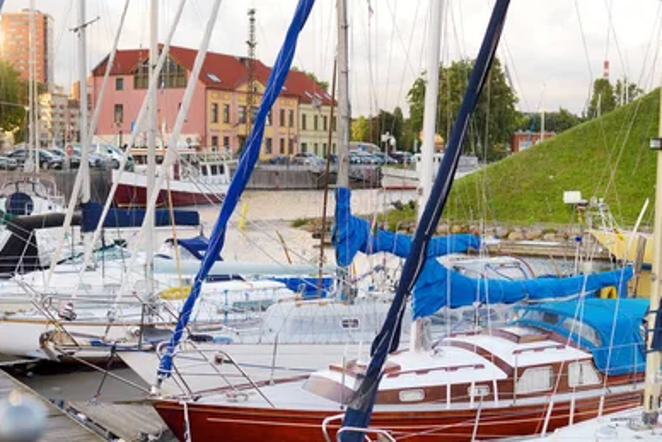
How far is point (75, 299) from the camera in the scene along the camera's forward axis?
20.2 meters

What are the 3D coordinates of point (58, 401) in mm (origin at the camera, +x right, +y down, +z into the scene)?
(-4896, 3255, 16556)

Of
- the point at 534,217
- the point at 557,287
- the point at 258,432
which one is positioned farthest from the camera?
the point at 534,217

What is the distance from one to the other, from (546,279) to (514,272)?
2.70 metres

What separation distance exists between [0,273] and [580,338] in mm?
15305

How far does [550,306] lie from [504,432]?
8.18ft

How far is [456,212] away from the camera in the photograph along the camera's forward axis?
2073 inches

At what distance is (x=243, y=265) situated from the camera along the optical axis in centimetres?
2262

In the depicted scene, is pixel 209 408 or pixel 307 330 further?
pixel 307 330

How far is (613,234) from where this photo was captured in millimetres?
39748

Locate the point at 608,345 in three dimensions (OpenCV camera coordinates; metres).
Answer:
(4.10, 1.84, 13.50)

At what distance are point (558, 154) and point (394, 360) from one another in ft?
158

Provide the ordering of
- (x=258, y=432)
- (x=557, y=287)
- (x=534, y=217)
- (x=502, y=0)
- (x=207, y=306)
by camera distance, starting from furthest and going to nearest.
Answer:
(x=534, y=217)
(x=207, y=306)
(x=557, y=287)
(x=258, y=432)
(x=502, y=0)

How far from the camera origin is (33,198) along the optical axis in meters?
36.3

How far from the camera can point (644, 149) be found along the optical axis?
5627 centimetres

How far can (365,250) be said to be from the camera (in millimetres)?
16398

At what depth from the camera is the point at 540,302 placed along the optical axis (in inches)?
595

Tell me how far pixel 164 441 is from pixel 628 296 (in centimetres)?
836

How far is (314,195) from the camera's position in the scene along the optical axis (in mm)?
77781

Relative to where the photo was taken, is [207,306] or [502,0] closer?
[502,0]

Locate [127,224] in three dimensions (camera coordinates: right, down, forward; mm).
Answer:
(-5273, 89, 23790)

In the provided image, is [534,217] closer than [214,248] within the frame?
No

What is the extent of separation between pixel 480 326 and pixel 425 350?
2340 millimetres
